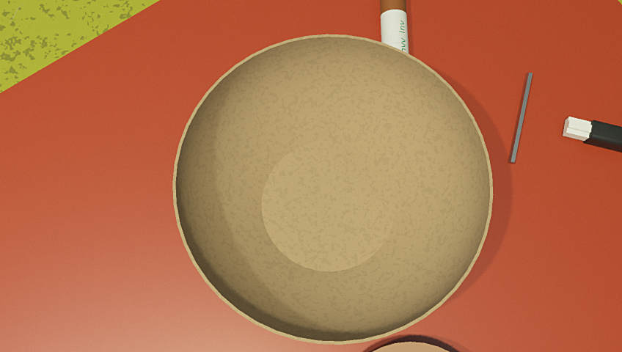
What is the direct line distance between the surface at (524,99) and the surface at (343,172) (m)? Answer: 0.136 m
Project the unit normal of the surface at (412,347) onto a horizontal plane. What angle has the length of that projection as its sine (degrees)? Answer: 0°
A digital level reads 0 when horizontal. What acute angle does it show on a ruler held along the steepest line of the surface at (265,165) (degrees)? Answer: 35°
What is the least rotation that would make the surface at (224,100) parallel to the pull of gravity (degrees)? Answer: 17°
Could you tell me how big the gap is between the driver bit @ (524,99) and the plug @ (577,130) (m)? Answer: 0.027 m
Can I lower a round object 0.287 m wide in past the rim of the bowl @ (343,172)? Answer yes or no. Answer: No
